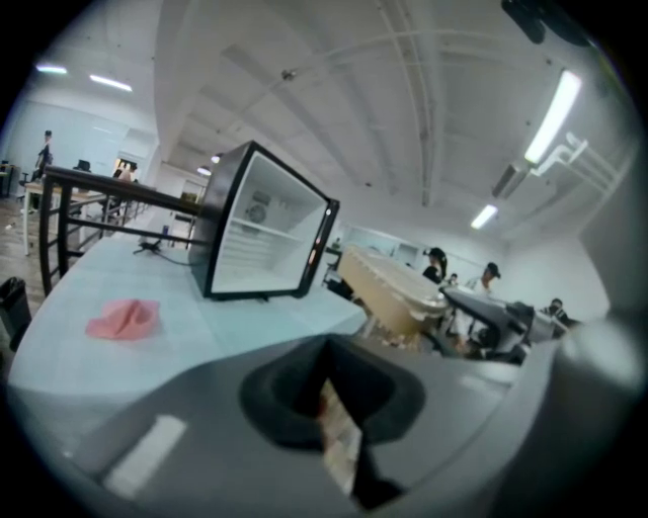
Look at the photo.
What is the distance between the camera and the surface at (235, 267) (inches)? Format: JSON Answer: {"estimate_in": 22.9}
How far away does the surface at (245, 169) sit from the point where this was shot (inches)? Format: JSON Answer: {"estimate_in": 13.0}
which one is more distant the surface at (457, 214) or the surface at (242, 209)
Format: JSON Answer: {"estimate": "surface at (457, 214)"}
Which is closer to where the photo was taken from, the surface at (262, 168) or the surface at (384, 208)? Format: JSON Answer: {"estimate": "surface at (262, 168)"}
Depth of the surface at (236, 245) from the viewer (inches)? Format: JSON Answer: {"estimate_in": 22.5}
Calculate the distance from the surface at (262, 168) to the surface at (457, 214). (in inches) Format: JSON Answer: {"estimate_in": 203.5}
